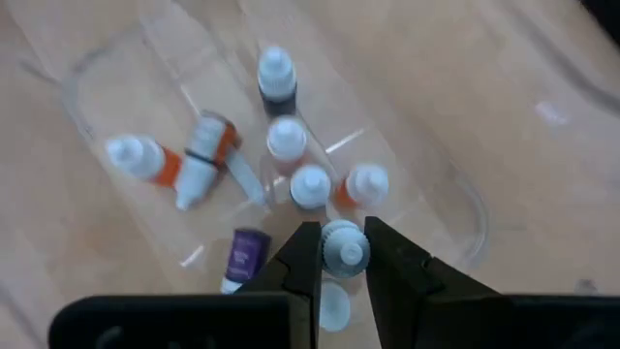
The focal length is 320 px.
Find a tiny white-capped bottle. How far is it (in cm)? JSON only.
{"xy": [145, 159], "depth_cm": 13.5}
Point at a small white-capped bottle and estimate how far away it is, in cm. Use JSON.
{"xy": [362, 190], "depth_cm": 13.1}
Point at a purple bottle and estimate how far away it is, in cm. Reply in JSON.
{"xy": [250, 241], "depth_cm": 14.5}
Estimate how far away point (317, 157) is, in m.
0.173
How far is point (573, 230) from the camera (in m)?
0.173
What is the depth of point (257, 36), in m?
0.183
